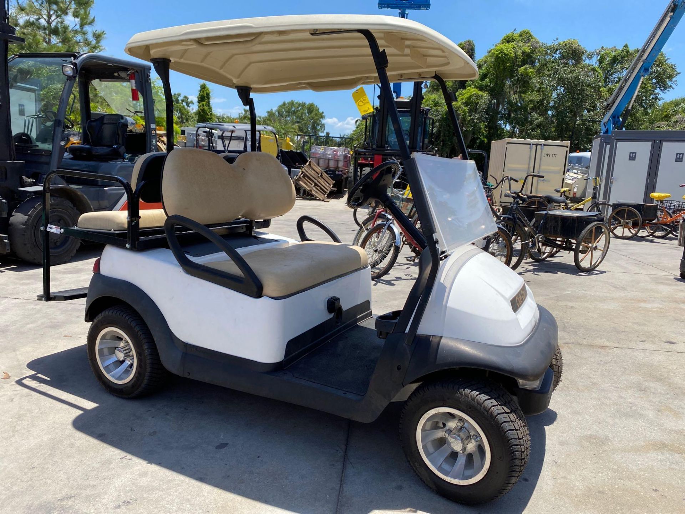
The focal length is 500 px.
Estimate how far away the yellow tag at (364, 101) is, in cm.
374.8
